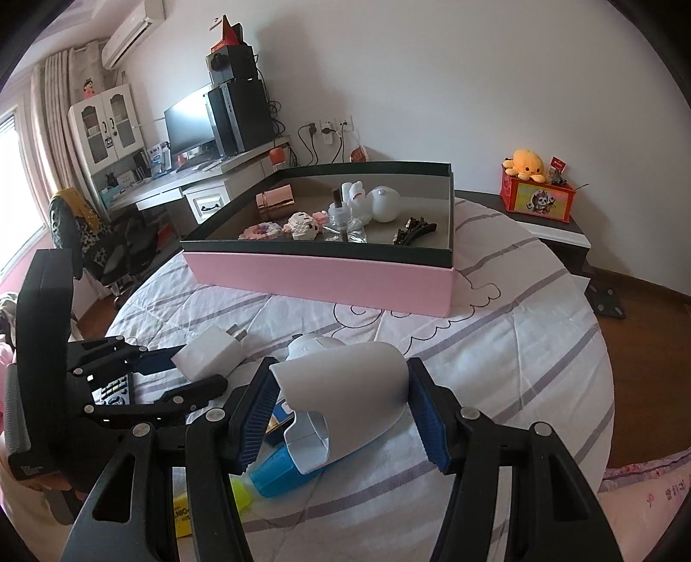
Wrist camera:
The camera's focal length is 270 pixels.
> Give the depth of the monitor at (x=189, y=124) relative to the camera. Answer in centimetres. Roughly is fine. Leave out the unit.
116
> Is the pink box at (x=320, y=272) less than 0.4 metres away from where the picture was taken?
Yes
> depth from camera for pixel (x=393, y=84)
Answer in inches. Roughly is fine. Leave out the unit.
35
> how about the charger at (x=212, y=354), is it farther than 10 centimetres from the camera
Yes
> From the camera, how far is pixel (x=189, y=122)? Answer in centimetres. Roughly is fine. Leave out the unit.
115
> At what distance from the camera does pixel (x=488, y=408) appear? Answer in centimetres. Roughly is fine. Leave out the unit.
13
